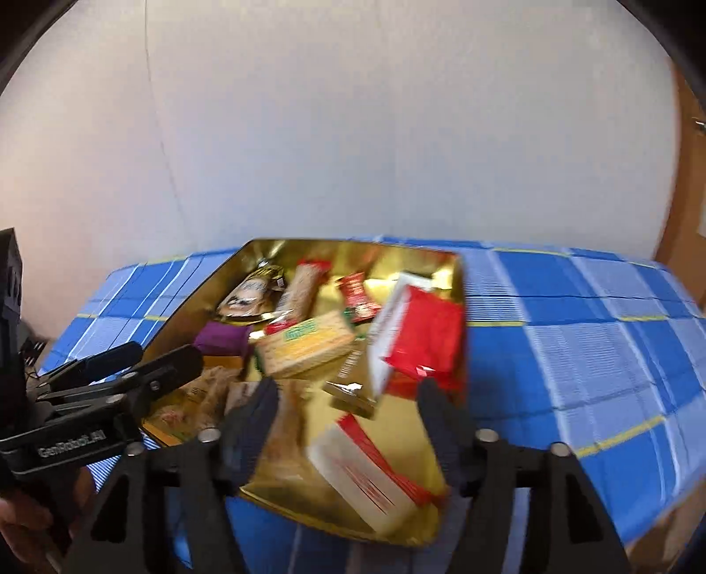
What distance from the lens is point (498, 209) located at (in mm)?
390

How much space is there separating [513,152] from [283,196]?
0.390 m

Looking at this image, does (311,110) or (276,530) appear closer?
(276,530)

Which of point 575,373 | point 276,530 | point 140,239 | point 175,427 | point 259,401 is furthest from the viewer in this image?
point 140,239

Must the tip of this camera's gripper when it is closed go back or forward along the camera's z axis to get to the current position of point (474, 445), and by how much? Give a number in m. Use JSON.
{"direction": "back", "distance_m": 0.061}

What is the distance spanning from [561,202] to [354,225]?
398 millimetres

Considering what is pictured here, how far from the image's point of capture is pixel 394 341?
0.231m

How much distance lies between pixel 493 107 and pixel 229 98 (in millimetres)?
406

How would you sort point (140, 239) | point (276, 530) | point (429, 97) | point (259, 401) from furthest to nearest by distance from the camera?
point (140, 239) → point (429, 97) → point (276, 530) → point (259, 401)

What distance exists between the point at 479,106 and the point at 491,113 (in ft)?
0.075

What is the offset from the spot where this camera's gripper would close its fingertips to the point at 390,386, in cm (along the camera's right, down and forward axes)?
(3.6, 3.1, 9.4)

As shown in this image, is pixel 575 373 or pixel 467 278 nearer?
pixel 575 373

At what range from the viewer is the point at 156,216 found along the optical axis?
0.433 metres

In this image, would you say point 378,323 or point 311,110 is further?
point 311,110

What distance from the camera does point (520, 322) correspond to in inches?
10.31

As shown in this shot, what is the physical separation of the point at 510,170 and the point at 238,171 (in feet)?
1.470

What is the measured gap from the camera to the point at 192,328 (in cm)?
27.2

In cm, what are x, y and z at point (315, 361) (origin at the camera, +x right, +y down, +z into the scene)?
(-2.8, 4.8, 23.6)

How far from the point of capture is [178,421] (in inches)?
7.15

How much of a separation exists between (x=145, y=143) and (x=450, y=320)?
22.93 inches

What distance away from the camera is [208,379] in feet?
0.694

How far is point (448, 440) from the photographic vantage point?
2.92 inches

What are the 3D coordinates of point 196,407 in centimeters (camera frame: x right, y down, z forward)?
(-12.7, 8.4, 19.1)

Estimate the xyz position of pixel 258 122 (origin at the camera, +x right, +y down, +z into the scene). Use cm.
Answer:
(-13.6, -28.5, 32.9)

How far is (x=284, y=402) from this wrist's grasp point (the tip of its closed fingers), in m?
0.091

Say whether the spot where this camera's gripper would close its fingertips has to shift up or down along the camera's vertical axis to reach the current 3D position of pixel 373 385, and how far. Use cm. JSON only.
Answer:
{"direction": "down", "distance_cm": 2.6}

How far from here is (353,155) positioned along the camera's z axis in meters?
0.362
